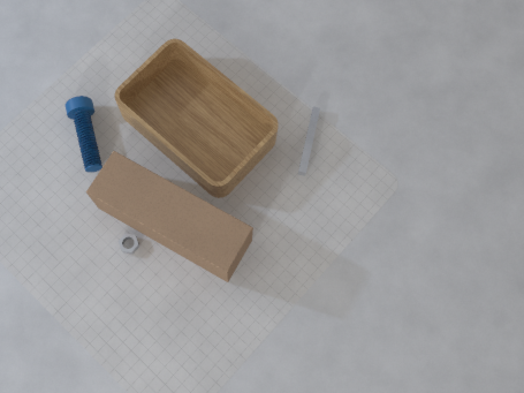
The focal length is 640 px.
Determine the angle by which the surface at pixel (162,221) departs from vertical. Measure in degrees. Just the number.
90
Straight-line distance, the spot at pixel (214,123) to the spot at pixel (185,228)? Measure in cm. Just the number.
15.2
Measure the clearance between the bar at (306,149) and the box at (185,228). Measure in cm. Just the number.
9.2
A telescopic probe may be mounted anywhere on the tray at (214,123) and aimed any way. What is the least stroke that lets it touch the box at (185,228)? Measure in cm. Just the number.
2.3
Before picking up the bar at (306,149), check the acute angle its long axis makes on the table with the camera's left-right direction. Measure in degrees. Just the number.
77
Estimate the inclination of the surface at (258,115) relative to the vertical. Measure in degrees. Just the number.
2
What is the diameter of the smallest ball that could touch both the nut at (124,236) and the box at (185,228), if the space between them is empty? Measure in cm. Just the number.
0.6
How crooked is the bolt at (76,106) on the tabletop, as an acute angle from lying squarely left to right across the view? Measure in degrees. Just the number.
73
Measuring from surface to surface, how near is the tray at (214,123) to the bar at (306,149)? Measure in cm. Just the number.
3.2
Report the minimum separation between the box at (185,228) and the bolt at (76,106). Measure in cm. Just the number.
1.8
